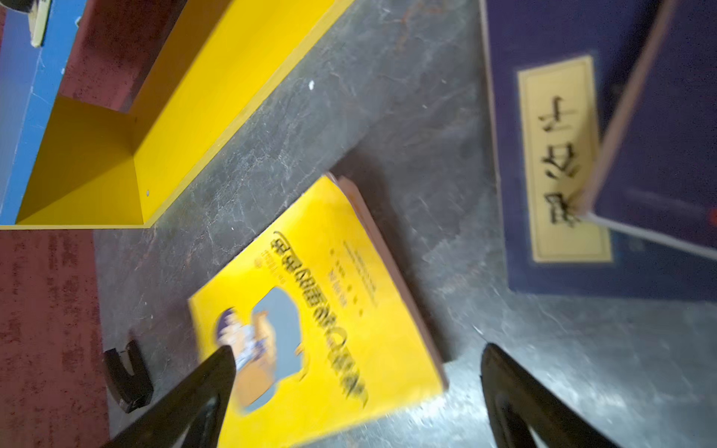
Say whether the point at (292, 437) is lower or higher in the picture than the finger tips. lower
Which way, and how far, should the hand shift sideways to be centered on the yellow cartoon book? left: 0.031 m
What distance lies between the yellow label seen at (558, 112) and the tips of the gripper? 0.145 m
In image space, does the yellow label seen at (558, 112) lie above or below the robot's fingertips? above
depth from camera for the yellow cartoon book 0.187 m
